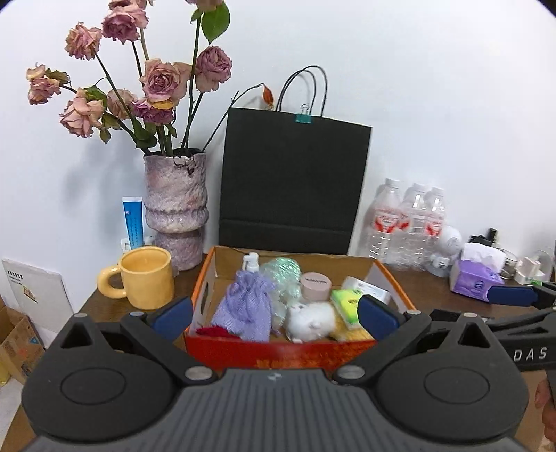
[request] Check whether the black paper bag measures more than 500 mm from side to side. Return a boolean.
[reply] False
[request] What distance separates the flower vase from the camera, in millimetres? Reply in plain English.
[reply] Maybe 446 mm.
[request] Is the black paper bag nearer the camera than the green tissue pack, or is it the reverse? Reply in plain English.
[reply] The green tissue pack is closest.
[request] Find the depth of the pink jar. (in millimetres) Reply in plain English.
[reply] I'd estimate 433 mm.
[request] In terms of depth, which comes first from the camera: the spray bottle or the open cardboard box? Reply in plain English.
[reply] Closer: the open cardboard box
